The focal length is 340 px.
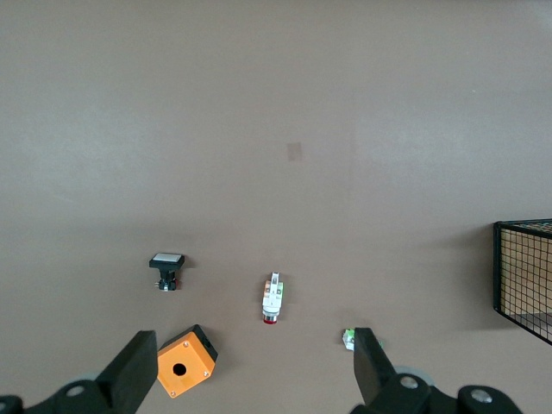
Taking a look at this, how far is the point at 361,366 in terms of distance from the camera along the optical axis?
136 millimetres

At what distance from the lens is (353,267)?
0.576 meters

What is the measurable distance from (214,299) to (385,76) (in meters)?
0.474

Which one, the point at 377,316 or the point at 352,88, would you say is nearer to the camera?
the point at 352,88

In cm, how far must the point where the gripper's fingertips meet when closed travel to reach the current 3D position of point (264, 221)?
40.8

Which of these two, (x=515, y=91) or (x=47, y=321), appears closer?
(x=515, y=91)

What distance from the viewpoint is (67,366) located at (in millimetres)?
601

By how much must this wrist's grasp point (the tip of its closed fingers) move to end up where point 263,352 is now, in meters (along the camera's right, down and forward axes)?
(-0.017, 0.190, 0.430)

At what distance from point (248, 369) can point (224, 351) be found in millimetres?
55

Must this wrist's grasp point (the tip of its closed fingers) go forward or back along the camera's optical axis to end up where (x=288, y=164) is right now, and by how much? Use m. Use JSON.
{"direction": "forward", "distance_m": 0.394}

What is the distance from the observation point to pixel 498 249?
1.844ft

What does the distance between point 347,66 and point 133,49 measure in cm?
35.0

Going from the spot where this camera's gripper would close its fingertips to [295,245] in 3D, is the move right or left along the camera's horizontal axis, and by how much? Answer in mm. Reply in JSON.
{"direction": "right", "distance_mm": 39}

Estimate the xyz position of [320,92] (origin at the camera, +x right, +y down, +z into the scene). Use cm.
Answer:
(6.8, -19.3, 54.5)

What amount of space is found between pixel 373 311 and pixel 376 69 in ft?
1.342

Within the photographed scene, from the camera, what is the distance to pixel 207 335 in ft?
1.943

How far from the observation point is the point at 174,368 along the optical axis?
1.754 ft

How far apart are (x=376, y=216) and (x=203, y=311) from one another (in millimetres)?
343

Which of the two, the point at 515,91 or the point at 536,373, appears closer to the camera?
the point at 515,91

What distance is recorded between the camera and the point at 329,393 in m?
0.600

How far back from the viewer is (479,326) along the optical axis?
1.915 feet

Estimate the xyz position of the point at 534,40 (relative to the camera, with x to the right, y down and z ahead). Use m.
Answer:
(0.410, -0.273, 0.534)

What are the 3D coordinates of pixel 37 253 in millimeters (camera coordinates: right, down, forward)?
(-422, 74, 579)

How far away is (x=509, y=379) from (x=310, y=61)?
65.6 centimetres

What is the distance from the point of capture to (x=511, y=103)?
1.784 feet
